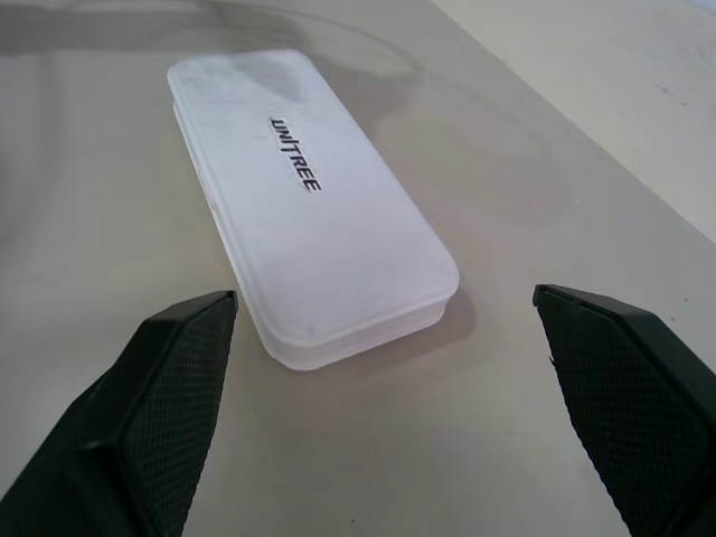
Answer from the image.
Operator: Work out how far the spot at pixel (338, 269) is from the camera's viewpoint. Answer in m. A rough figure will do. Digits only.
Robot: 0.17
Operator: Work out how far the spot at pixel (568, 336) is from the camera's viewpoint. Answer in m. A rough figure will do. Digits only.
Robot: 0.09
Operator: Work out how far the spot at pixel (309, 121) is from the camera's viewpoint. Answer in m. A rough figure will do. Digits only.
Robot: 0.22
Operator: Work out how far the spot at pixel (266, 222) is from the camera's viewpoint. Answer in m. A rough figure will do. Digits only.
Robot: 0.18
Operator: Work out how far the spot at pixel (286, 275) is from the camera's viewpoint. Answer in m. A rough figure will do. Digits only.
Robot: 0.16
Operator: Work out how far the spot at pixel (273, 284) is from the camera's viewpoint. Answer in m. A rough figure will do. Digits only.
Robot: 0.16
